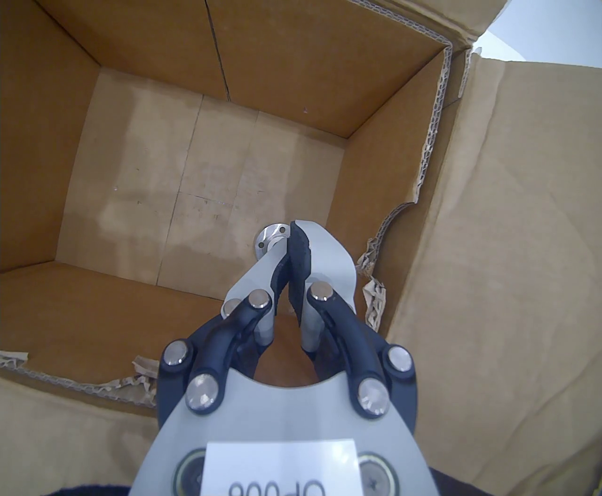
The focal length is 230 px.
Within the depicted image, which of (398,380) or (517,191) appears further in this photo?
(517,191)

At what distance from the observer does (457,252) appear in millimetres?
116

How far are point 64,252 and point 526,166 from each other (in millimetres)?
404

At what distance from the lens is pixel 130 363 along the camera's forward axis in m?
0.14

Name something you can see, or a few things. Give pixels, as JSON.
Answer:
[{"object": "small round metal disc", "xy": [269, 238]}]

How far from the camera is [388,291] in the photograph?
13.3cm

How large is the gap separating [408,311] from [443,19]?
15.5 cm

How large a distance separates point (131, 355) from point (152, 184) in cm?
17.9

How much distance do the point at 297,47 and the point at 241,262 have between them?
210mm

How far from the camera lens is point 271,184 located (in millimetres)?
262

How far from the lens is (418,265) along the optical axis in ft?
0.39

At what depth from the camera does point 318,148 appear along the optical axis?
26.4cm

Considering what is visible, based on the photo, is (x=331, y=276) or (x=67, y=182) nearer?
(x=331, y=276)

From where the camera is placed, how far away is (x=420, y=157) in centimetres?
12.2

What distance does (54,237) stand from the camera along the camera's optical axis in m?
0.23

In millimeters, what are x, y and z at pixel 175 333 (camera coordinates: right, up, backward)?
(-93, -75, -182)

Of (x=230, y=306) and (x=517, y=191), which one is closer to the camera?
(x=230, y=306)

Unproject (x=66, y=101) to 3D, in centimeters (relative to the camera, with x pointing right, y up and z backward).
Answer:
(-21.8, 13.8, -20.4)
